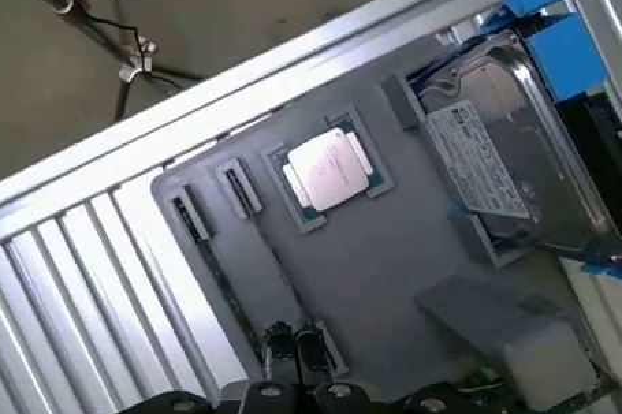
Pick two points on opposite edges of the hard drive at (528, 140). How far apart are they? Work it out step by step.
Real span ~ 9.9 cm
Edges: (479, 43), (589, 262)
Apparent span = sqrt((589 - 479)**2 + (262 - 43)**2) = 245 px
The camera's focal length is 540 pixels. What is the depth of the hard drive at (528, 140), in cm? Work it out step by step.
Distance = focal length * real span / apparent span = 540 * 9.9 / 245 = 21.8 cm
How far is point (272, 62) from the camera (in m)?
0.348
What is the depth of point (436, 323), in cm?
33.9
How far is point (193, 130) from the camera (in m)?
0.350
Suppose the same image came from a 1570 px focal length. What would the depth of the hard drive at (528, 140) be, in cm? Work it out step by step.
Distance = focal length * real span / apparent span = 1570 * 9.9 / 245 = 63.4 cm
